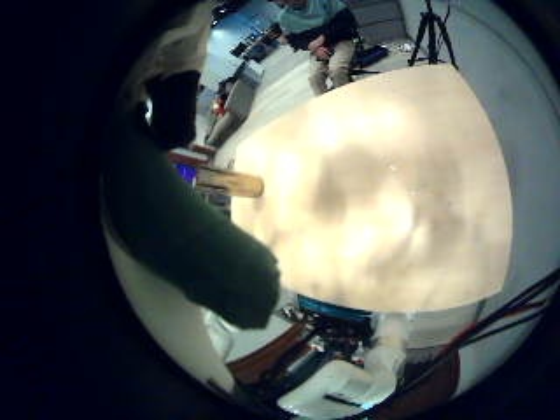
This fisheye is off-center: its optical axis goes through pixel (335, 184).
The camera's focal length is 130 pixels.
1. is point (x=221, y=205) behind point (x=412, y=128) depth-wise
Yes
2. the depth at point (x=270, y=100)?
78.8 in
3. Looking at this photo, what's the depth of point (x=392, y=242)?
11.7 in
4. 10 in: is point (x=266, y=230) farther than that from the camera?
Yes
